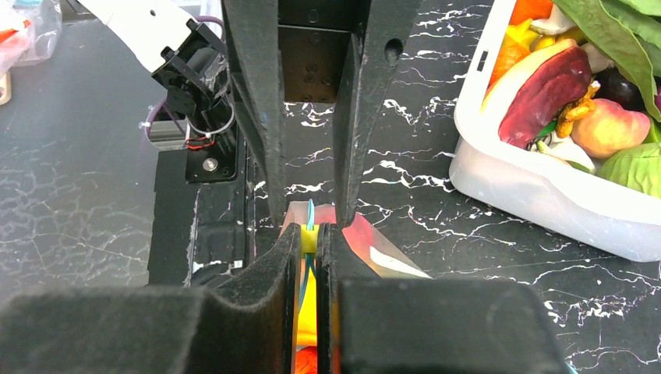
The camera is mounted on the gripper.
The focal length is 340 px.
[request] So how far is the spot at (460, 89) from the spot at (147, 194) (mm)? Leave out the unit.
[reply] 484
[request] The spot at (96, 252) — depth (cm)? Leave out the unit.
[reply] 42.1
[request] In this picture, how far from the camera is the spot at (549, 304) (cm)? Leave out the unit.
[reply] 39.2
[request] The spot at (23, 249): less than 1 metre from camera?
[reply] Yes.
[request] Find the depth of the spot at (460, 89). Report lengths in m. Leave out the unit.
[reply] 0.527
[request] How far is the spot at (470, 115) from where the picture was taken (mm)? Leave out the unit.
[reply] 327
